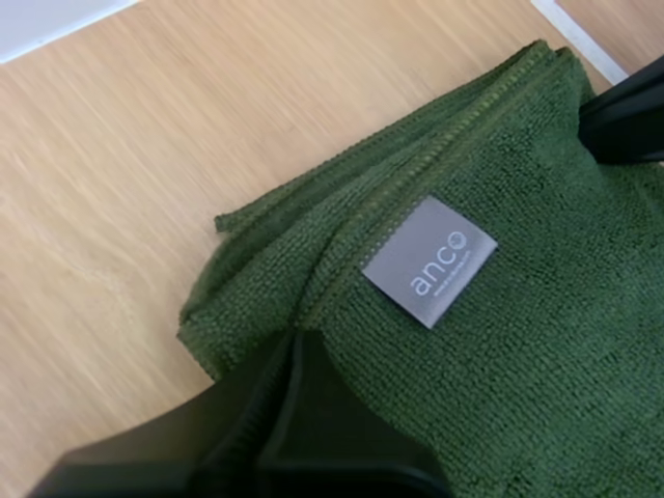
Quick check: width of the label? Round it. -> about 1 inch
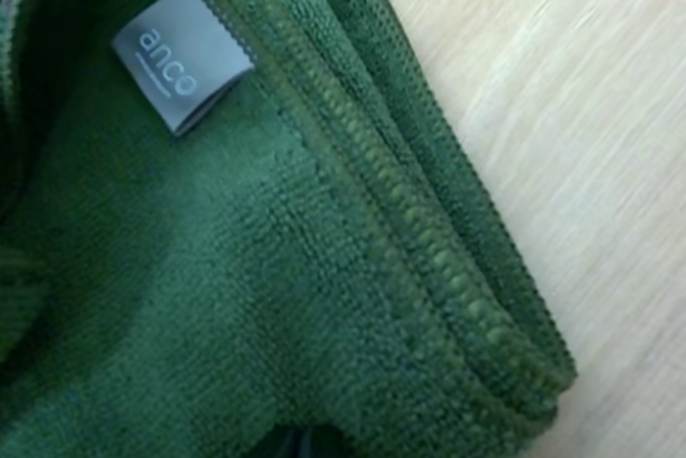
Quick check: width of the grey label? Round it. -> about 1 inch
